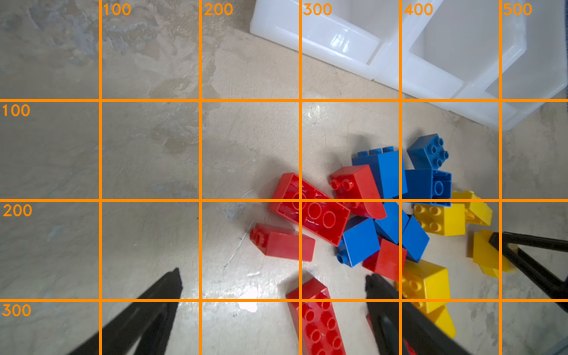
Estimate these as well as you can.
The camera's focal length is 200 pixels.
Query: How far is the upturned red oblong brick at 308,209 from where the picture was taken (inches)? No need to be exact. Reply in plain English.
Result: The depth is 6 in.
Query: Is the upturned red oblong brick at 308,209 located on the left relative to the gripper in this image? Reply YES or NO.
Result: NO
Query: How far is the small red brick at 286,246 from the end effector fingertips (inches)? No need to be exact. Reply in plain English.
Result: 2 in in a straight line.
